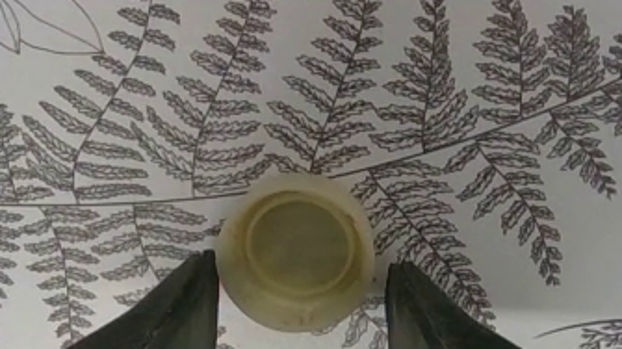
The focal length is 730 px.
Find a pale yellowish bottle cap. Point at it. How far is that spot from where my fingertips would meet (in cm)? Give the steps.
Where the fingertips would meet: pixel (301, 275), depth ≈ 14.9 cm
Pale yellowish bottle cap: pixel (296, 257), depth ≈ 14.6 cm
Forward = object depth - fingertip depth = 14.6 - 14.9 = -0.3 cm
Right of the fingertips ≈ -0.1 cm
Down from the fingertips ≈ -0.4 cm
Total distance = √(forward² + right² + down²) = √((-0.3)² + (-0.1)² + (-0.4)²) = 0.5 cm
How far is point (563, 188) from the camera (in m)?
0.143
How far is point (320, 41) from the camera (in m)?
0.139
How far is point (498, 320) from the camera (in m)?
0.152
